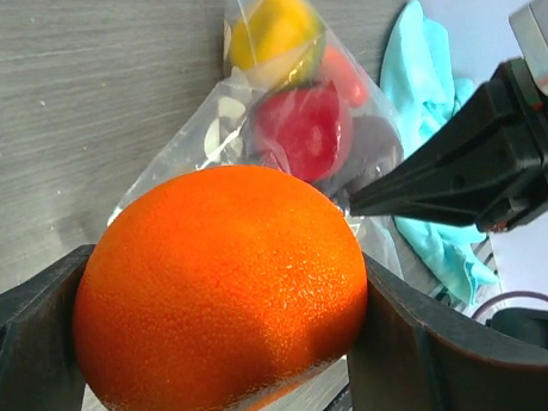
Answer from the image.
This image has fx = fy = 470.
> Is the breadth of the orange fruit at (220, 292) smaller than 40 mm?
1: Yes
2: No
2: No
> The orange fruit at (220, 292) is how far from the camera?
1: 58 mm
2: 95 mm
2: 95 mm
